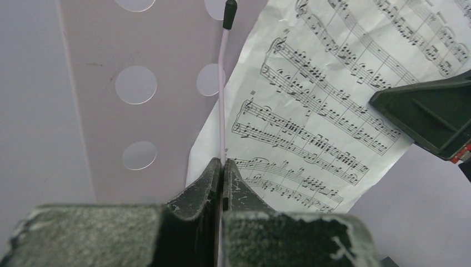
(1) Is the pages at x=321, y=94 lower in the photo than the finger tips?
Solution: No.
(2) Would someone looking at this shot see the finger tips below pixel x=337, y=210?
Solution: No.
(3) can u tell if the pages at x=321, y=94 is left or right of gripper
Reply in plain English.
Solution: To center on the pages at x=321, y=94, the arm must translate right.
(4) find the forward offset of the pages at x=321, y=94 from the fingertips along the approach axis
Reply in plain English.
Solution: Counting only the direction the gripper points, the pages at x=321, y=94 is ahead of the jaw tips by 2.8 inches.
